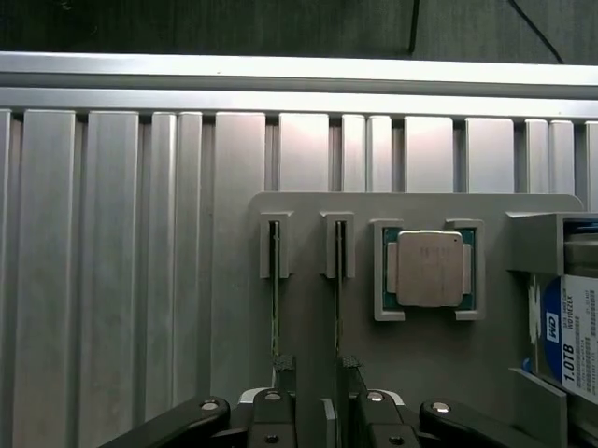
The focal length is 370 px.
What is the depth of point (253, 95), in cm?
23.2
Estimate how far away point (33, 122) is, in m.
0.23
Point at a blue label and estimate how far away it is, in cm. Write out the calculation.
Position in the image: (551, 298)
Endpoints: (550, 283), (552, 373)
Apparent span = sqrt((552 - 550)^2 + (373 - 283)^2) = 90 px
Actual span ≈ 4.9 cm
Depth = focal length * actual span / apparent span = 370 * 4.9 / 90 = 20.1 cm
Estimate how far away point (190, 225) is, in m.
0.23
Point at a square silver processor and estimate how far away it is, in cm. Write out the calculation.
Position in the image: (428, 254)
Endpoints: (429, 306), (430, 231)
Apparent span = sqrt((430 - 429)^2 + (306 - 231)^2) = 75 px
Actual span ≈ 4.3 cm
Depth = focal length * actual span / apparent span = 370 * 4.3 / 75 = 21.2 cm
